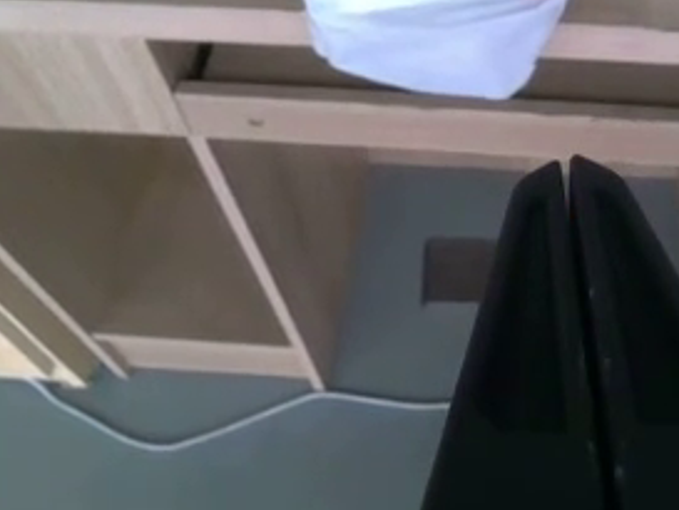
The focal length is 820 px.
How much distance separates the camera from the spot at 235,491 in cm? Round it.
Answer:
about 110 centimetres
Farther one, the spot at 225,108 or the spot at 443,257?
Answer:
the spot at 443,257
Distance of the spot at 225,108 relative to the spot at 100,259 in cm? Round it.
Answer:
about 53 centimetres
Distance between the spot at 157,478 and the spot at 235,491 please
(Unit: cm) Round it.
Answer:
about 11 centimetres
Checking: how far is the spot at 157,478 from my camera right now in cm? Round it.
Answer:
about 113 centimetres
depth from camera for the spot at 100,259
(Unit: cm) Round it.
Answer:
about 111 centimetres
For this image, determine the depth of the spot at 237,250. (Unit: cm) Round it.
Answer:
about 115 centimetres
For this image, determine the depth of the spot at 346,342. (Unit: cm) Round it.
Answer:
about 119 centimetres
